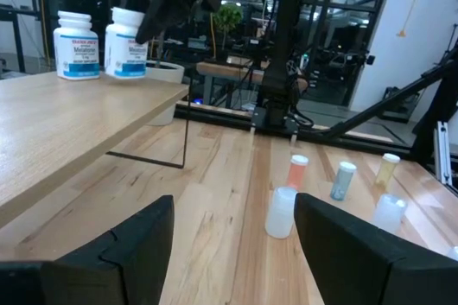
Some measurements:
**Question:** To crop this photo so the cap at pixel <298, 160> is cut out but the small white bottle at pixel <76, 40> stays in, which side should be trimmed: left or right?
**Answer:** Right

**Question:** If the small white bottle at pixel <76, 40> slides left in the image, does the sideways gap between it and the cap at pixel <298, 160> get smaller?
**Answer:** No

**Question:** Which is safer from a crop that removes the top part of the photo, the cap at pixel <298, 160> or the small white bottle at pixel <76, 40>?
**Answer:** The cap

**Question:** Suppose the image is a map with north at the bottom. Is the cap at pixel <298, 160> north of the small white bottle at pixel <76, 40>?
**Answer:** Yes

